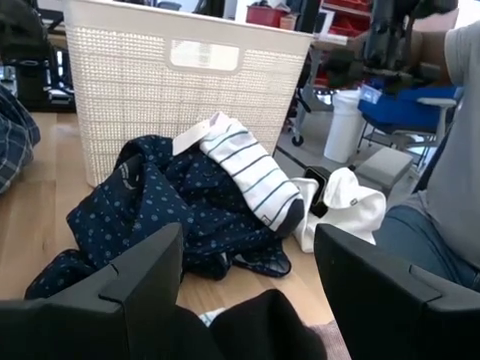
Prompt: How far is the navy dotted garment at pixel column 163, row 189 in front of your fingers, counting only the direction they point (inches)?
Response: 8 inches forward.

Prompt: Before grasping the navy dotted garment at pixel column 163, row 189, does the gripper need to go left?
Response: Yes.

